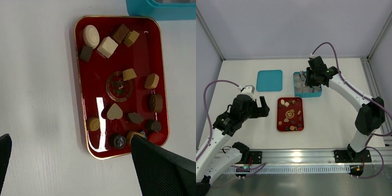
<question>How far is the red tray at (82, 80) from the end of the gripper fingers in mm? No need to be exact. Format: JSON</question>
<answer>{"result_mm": 199}</answer>
